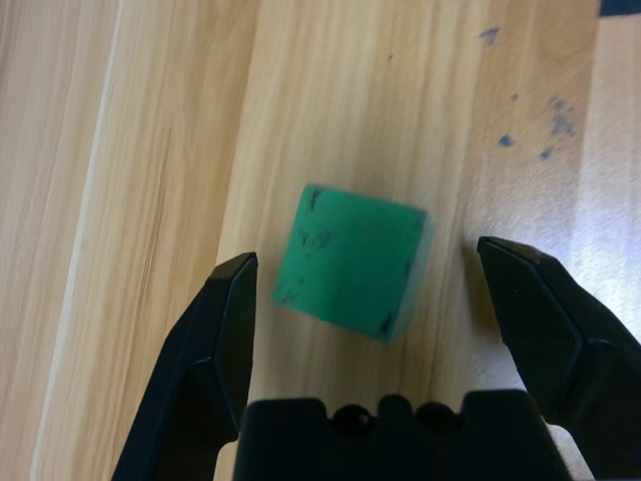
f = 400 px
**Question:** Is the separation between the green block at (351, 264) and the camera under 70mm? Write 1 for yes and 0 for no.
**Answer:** 0

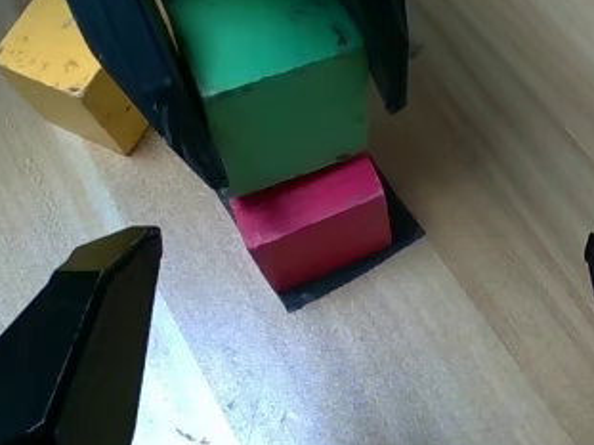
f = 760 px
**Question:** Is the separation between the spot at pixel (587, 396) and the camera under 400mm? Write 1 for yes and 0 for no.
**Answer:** 1

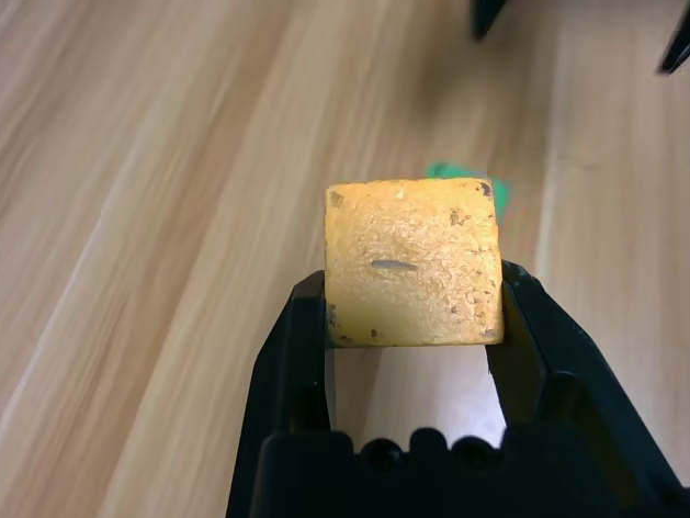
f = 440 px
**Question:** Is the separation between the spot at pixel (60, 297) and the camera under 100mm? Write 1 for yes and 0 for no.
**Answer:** 0

